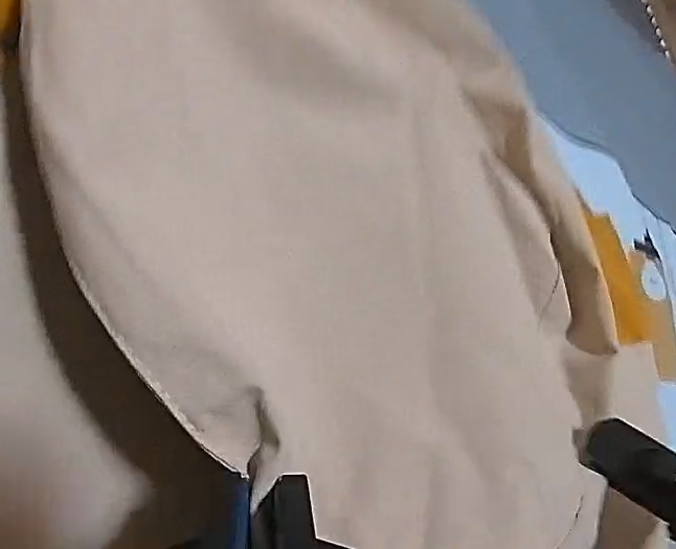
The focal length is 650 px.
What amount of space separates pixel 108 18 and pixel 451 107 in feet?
0.602

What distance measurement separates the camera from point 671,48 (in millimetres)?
1152

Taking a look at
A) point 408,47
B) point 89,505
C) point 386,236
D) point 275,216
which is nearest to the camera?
point 89,505

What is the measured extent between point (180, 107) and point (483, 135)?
0.175 metres

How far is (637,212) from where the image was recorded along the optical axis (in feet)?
1.943

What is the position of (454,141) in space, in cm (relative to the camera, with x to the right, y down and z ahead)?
(5.8, -6.5, 30.9)

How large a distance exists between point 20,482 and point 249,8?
0.196 metres

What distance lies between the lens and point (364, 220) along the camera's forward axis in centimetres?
25.3

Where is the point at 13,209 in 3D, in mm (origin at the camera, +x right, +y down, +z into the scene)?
(-92, -20, 167)

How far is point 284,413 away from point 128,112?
0.105 meters

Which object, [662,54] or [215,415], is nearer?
[215,415]

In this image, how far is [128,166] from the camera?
0.601 ft

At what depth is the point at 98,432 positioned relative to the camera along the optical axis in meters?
0.164

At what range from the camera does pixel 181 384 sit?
0.563 ft

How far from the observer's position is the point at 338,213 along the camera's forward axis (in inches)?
9.59

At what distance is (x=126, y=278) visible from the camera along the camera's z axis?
0.171m

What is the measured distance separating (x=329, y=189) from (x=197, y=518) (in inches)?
5.11

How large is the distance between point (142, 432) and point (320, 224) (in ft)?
0.330

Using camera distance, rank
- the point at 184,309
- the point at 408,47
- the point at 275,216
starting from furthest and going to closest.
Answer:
the point at 408,47
the point at 275,216
the point at 184,309

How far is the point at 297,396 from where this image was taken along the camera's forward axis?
0.192 metres

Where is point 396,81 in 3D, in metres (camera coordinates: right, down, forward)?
(0.029, -0.093, 0.300)

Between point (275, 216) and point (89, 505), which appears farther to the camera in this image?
point (275, 216)
